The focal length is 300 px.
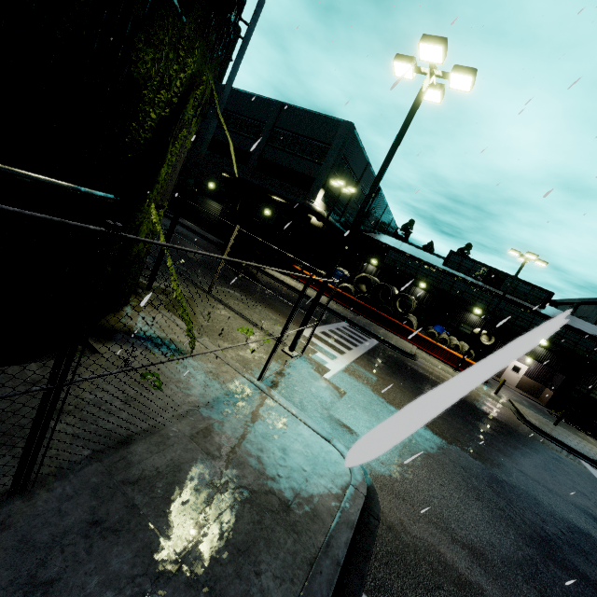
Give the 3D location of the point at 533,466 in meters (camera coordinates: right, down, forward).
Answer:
(9.30, 6.67, 11.83)

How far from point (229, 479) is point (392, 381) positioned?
10697 millimetres

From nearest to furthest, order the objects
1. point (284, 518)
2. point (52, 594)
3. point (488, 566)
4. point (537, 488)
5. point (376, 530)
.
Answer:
point (52, 594), point (284, 518), point (376, 530), point (488, 566), point (537, 488)

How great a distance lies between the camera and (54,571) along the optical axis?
106 inches

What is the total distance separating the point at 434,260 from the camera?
120ft

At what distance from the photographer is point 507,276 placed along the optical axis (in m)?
32.4

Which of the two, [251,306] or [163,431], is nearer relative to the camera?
[163,431]

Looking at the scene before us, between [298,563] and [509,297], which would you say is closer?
[298,563]

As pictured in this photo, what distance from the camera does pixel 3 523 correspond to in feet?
9.26

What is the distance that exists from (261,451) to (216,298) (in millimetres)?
8437

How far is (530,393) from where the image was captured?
30.6 meters

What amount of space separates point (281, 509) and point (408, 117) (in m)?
10.5

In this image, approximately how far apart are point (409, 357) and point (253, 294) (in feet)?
38.1

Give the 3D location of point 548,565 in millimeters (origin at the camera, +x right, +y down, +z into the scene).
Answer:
(5444, 5809, 6488)

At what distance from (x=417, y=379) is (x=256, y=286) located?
35.7 ft

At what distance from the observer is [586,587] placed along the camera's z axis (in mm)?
6398

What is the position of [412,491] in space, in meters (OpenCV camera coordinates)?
(2.57, 4.33, 6.71)

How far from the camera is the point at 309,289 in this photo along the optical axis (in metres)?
28.2

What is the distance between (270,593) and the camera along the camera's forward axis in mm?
3309

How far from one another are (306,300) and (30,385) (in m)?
19.0

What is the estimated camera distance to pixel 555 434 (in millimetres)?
18234

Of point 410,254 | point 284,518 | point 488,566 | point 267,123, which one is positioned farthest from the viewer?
point 410,254

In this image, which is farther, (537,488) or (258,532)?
(537,488)
